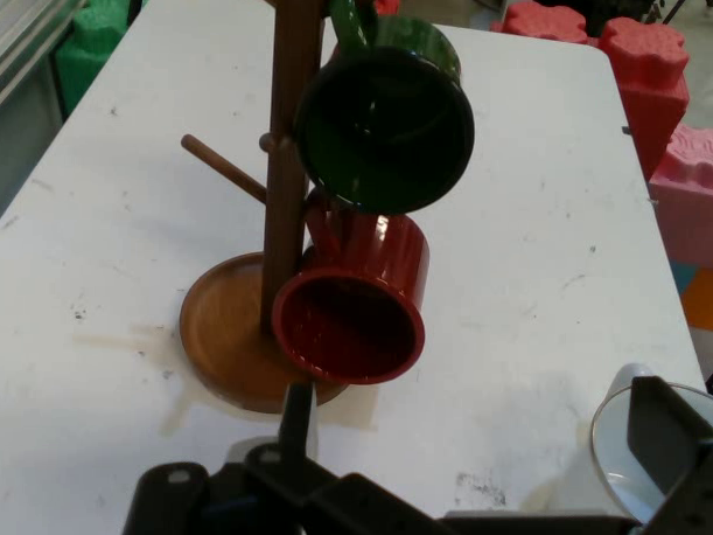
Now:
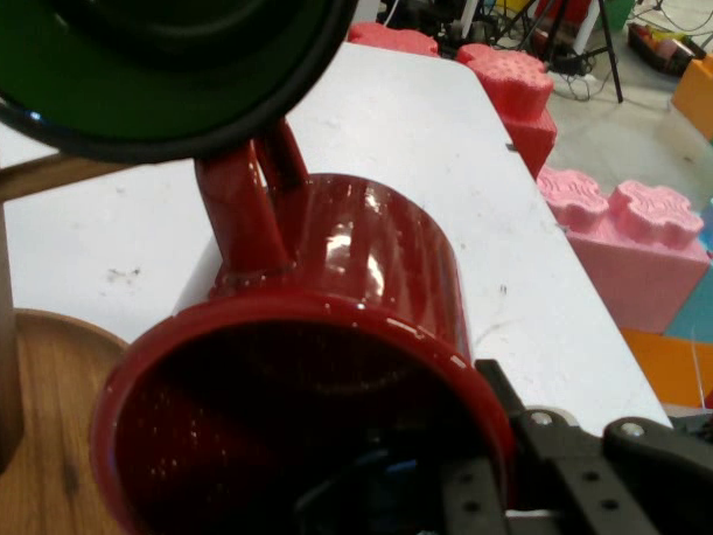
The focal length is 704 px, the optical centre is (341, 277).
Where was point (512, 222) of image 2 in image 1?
[612, 197]
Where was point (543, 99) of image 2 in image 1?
[678, 72]
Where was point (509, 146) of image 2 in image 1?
[624, 129]
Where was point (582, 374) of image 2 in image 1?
[637, 312]
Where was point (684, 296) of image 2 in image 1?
out of view
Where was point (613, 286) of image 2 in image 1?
out of view
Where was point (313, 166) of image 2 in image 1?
hidden
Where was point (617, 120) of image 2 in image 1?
out of view
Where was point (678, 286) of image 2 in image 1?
out of view
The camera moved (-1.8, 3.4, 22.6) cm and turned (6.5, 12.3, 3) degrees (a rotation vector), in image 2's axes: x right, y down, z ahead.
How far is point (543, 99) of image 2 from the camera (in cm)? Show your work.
Same point in image 1: (678, 72)
Lens distortion: small
Without the rotation = (678, 72) rotated by (-6.5, -12.3, -3) degrees = (493, 156)
Shift in y = 156 - 99 = 57 px
Pixels from centre = 156 - 277 = -121 px
Depth = (focal length · move down - pixels from centre · move ahead) / shift = (704 · 3.4 - (-121) · 22.6) / 57 = (2393.6 - (-2734.6)) / 57 = 5128.2 / 57 = 90.0 cm
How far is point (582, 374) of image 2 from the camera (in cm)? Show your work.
Same point in image 1: (637, 312)
Lens distortion: small
Without the rotation = (637, 312) rotated by (-6.5, -12.3, -3) degrees = (477, 377)
Shift in x = 477 - 582 = -105 px
Pixels from centre = 477 - 341 = 136 px
Depth = (focal length · move right - pixels from centre · move ahead) / shift = (704 · (-1.8) - 136 · 22.6) / (-105) = (-1267.2 - 3073.6) / (-105) = -4340.8 / (-105) = 41.3 cm
